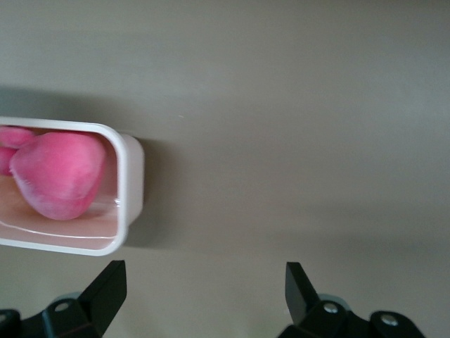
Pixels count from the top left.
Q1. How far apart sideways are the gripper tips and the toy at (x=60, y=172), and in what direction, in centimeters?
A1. It's 28.1 cm left.

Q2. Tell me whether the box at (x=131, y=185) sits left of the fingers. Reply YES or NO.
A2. YES

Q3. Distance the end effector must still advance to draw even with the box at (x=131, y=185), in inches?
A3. 13.4 in along the approach axis.

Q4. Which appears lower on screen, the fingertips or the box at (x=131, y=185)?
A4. In the image, the fingertips appear lower than the box at (x=131, y=185).

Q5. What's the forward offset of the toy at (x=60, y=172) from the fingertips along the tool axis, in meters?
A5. Roughly 0.323 m.

